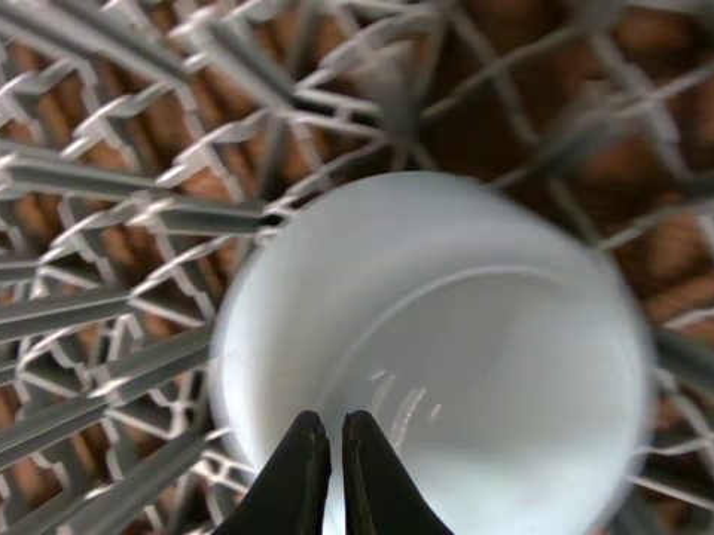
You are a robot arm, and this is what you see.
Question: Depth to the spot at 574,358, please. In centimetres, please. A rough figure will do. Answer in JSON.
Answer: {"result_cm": 11}

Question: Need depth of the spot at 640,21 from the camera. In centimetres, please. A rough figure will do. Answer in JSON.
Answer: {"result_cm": 19}

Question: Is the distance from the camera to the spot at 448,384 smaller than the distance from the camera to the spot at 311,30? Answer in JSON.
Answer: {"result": true}

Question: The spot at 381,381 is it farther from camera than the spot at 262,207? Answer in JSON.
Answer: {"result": false}

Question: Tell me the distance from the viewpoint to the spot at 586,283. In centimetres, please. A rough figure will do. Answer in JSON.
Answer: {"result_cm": 12}

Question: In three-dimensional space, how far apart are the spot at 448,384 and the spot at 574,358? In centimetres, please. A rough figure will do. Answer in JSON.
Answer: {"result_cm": 3}

